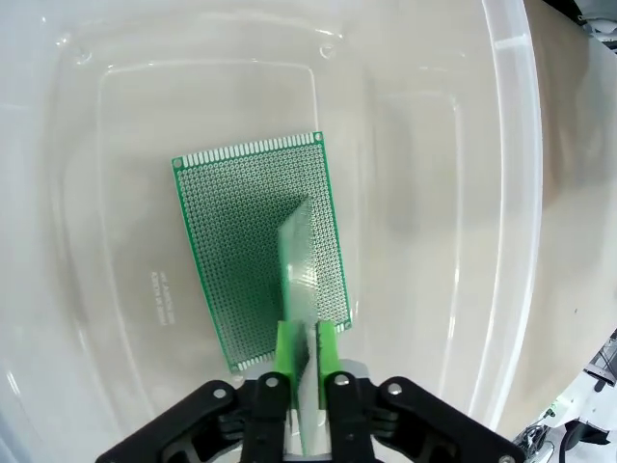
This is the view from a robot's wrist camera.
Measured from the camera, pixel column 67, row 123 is 12.9 centimetres away.
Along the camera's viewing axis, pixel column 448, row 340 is 26.3 centimetres out.
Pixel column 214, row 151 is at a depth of 16.0 centimetres.
